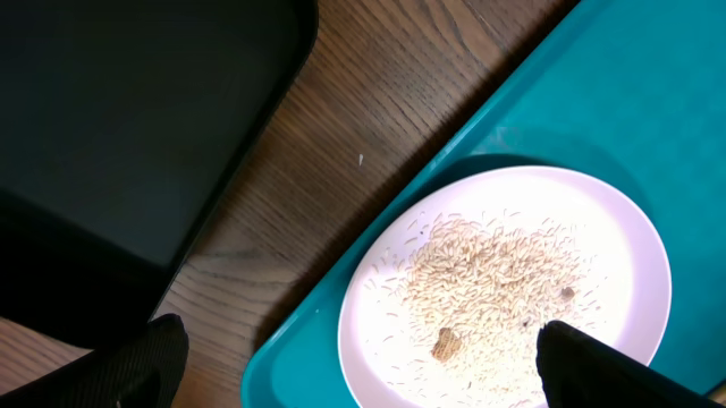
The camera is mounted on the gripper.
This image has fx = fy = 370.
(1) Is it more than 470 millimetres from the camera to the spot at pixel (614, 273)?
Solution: No.
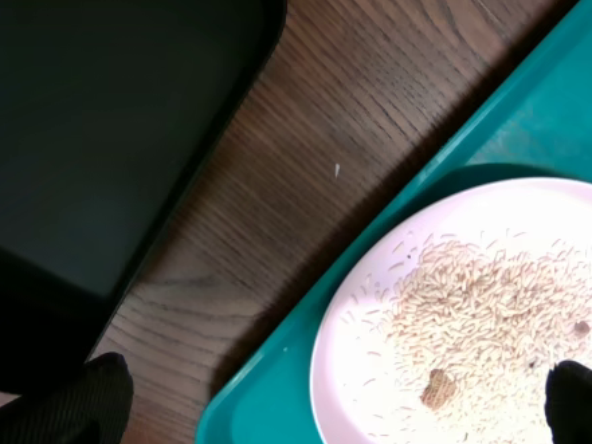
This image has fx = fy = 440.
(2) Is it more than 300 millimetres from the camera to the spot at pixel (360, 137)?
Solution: No.
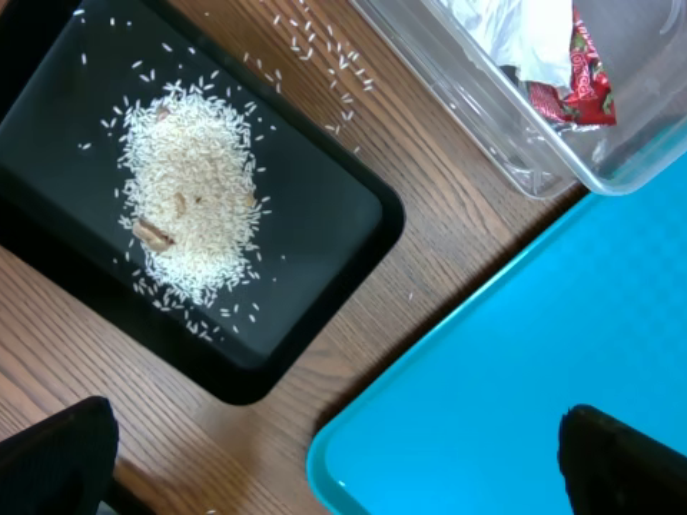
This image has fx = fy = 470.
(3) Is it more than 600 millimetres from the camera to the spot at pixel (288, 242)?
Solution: No.
